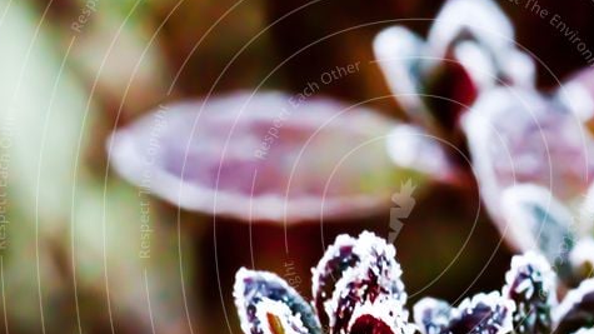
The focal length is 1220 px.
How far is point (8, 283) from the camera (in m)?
0.158
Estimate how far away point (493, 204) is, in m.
0.161
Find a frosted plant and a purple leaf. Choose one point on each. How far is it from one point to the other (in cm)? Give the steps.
Frosted plant: at (383, 148), depth ≈ 16.0 cm
Purple leaf: at (261, 158), depth ≈ 15.9 cm
Difference across the image ≈ 1.6 cm
Depth difference = 16.0 − 15.9 = 0.1 cm
Distance = √(difference across the image² + depth difference²) = √(1.6² + 0.1²) = 1.6 cm
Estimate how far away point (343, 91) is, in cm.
15.9
